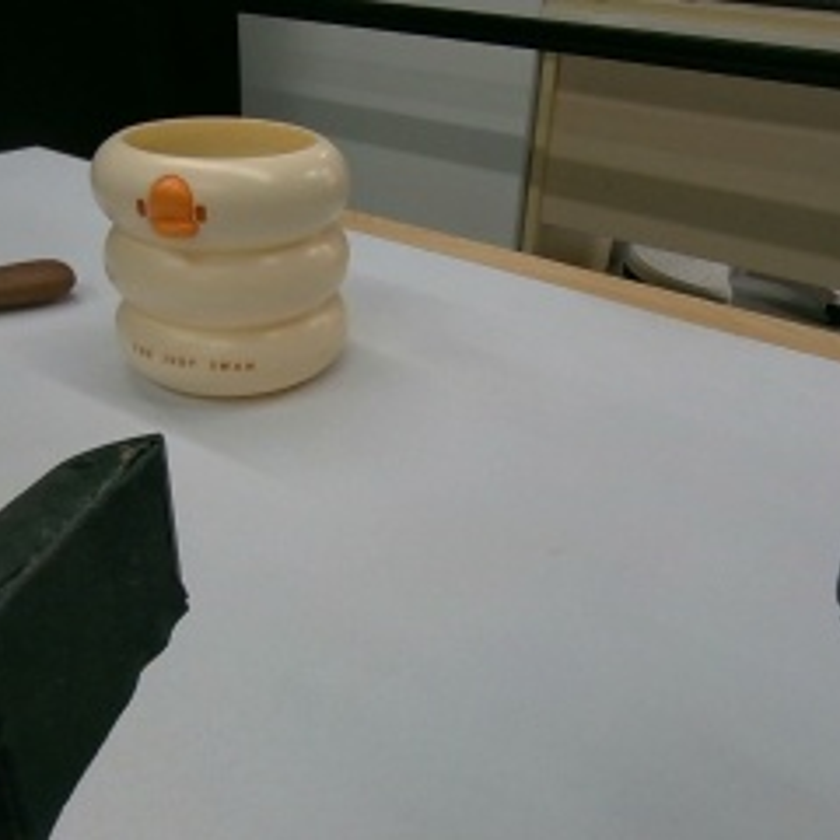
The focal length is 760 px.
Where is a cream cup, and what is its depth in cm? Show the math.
Position in the image: (222, 264)
Endpoints: (106, 257), (348, 257)
Size in pixels = 348 - 106 = 242 px
Actual size ~ 9.7 cm
Depth = focal length * actual size / size in pixels = 760 * 9.7 / 242 = 30.5 cm
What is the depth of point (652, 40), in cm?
103.5
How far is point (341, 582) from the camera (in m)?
0.236
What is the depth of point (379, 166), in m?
1.664
